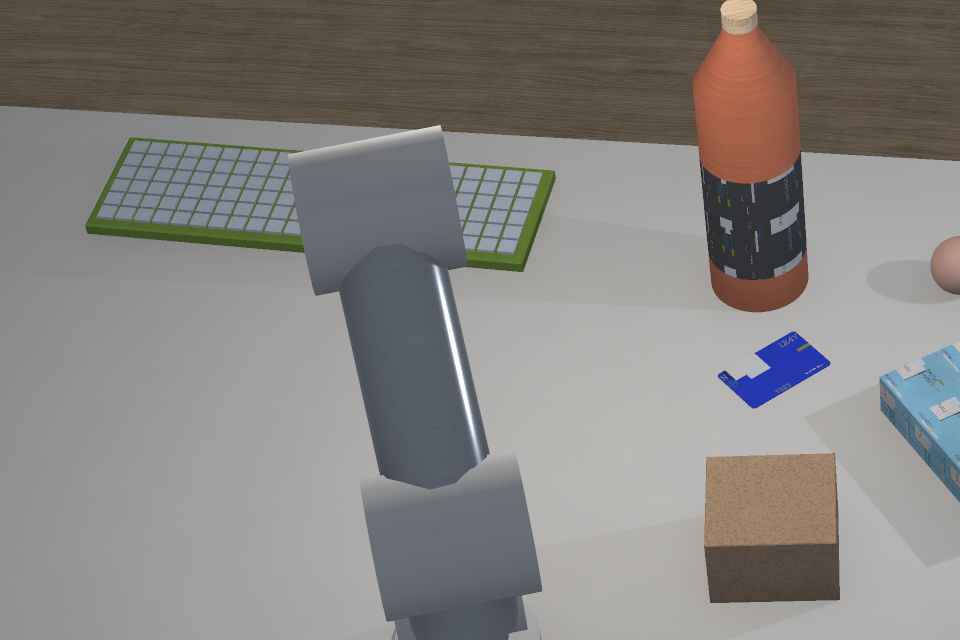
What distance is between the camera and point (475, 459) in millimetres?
1818

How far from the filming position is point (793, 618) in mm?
2330

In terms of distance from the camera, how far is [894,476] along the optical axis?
2.426 meters

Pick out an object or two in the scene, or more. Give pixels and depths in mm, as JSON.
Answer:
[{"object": "box", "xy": [772, 528], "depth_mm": 2308}, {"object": "card", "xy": [774, 369], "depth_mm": 2532}]

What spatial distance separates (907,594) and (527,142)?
67.5cm

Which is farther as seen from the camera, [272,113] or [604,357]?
[272,113]

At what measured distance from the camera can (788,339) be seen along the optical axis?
255.6cm

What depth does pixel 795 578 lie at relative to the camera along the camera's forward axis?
7.619 ft

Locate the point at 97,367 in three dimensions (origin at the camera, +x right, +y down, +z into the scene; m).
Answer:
(-0.350, 0.043, 2.641)

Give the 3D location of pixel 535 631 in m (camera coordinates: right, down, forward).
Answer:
(0.044, 0.249, 2.309)

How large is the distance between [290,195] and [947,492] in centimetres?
71.8

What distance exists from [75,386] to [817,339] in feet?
2.204

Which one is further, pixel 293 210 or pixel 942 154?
pixel 942 154

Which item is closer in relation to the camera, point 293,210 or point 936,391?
point 936,391

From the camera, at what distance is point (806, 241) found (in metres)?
2.584

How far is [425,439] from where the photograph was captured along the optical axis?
5.934 ft

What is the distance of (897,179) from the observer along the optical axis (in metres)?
2.689

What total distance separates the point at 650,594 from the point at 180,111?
1.909 m
